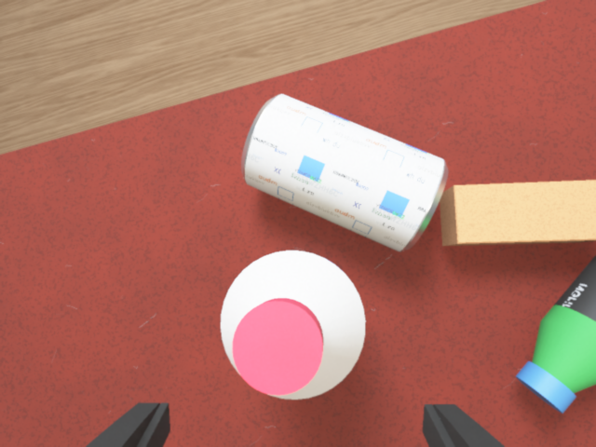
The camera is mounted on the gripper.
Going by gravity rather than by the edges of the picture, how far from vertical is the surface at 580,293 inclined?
Approx. 18 degrees.
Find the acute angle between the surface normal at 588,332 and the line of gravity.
Approx. 31 degrees.
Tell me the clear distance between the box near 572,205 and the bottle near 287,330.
Approx. 2.9 inches.
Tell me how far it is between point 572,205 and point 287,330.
Approx. 8.5 inches.
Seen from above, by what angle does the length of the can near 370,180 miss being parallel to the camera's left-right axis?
Approx. 25 degrees.
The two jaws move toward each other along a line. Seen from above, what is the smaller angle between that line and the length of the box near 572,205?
Approx. 2 degrees.
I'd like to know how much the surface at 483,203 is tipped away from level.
Approx. 0 degrees.
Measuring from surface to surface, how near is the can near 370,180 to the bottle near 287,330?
Approx. 1.0 inches.
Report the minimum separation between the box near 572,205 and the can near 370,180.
Approx. 0.4 inches.
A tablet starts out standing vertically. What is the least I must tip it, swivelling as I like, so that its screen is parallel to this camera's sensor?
Approx. 82 degrees.
